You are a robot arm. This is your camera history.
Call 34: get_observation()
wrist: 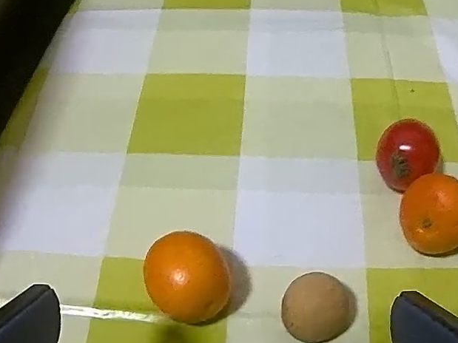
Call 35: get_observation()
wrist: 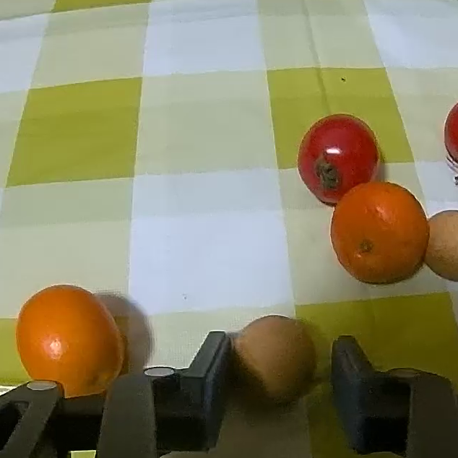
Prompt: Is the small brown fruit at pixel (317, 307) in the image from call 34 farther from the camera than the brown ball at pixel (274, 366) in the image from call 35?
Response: Yes.

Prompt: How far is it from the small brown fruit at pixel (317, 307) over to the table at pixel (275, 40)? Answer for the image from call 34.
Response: About 0.17 m.

